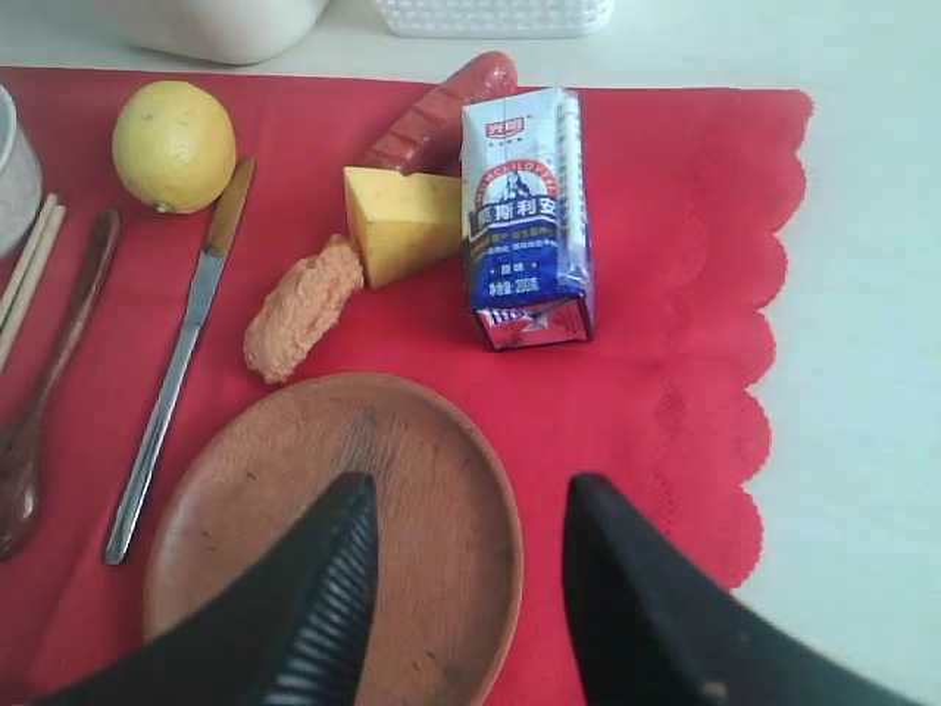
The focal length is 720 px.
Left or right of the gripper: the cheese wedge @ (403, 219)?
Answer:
Left
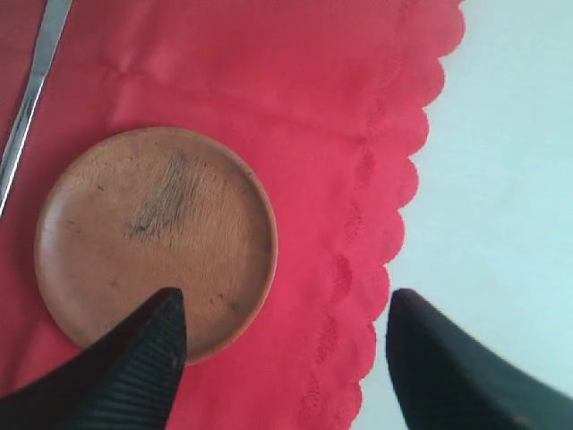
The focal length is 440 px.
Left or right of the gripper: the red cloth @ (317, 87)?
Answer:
Right
